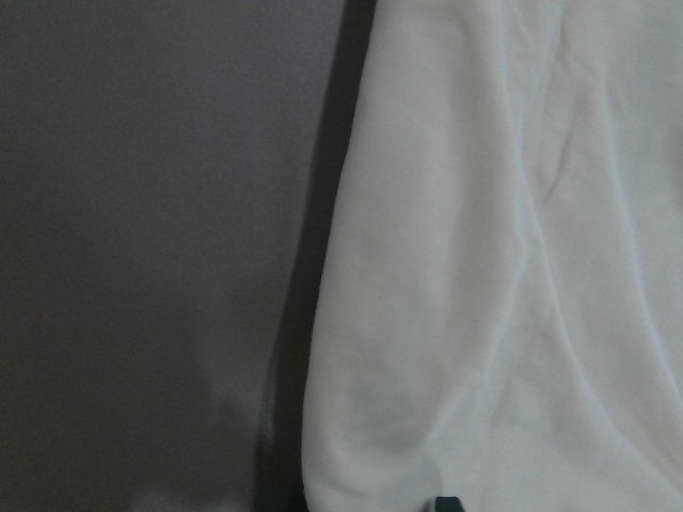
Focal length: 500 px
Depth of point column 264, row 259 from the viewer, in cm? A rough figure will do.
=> approx. 13 centimeters
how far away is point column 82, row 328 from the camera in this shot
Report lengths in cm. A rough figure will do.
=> approx. 12 centimeters
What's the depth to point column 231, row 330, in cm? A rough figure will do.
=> approx. 13 centimeters
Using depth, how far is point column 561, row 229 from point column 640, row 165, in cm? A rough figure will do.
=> approx. 5 centimeters
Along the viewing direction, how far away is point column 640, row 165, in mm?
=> approx. 189 millimeters
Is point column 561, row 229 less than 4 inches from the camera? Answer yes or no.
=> no
